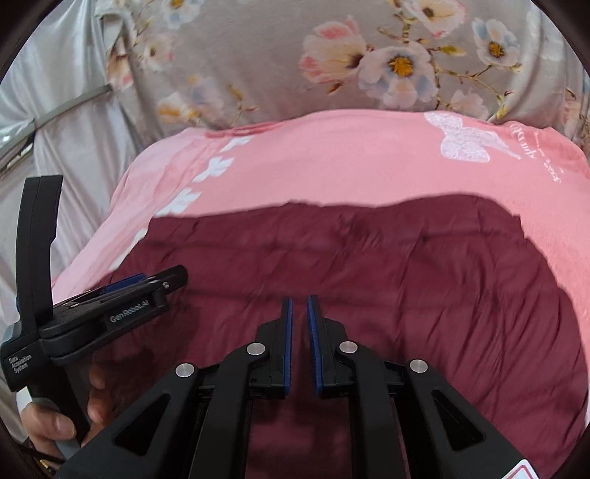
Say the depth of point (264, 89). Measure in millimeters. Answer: That's 531 millimeters.
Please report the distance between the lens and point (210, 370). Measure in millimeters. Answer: 66 millimeters from the camera.
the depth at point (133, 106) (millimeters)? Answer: The depth is 515 millimeters.
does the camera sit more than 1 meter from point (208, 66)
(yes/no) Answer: no
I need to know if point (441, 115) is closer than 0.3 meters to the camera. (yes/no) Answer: no
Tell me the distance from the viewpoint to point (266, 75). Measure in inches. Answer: 19.2 inches from the camera.
